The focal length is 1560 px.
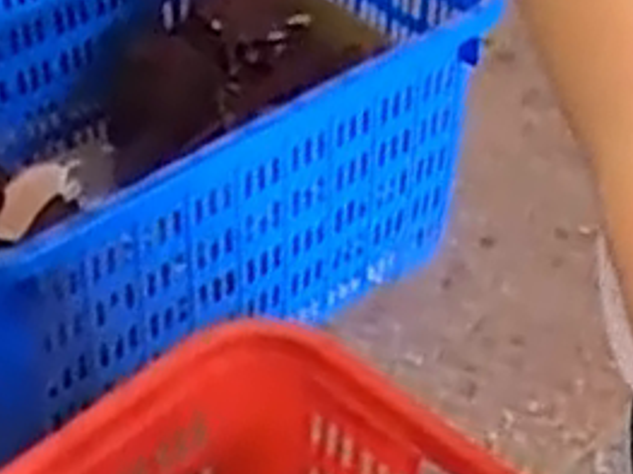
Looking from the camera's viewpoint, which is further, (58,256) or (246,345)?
(58,256)

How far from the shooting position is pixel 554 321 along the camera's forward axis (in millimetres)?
1537

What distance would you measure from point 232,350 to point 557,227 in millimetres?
611

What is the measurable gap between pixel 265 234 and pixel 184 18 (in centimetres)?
34.2

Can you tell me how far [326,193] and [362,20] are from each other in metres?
0.245

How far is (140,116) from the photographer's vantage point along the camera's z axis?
165.4 centimetres

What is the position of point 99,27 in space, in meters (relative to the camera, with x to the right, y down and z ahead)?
(-0.233, -0.225, 1.683)

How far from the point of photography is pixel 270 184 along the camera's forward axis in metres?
1.391

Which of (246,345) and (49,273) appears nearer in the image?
(246,345)

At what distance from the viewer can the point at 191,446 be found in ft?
3.827

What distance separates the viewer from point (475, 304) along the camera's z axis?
160.4cm

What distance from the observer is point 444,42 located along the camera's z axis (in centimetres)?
143.3

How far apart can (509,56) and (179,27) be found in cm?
40.6

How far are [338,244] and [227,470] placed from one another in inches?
14.51

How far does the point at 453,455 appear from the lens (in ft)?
3.529

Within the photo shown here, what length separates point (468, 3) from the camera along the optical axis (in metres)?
1.501

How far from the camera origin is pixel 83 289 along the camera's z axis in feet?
4.269

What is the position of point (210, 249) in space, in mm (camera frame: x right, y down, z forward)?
(-94, 11, 1395)

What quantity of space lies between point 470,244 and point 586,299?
6.64 inches

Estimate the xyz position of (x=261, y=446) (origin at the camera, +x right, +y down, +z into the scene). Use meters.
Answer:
(-0.042, 0.158, 1.184)
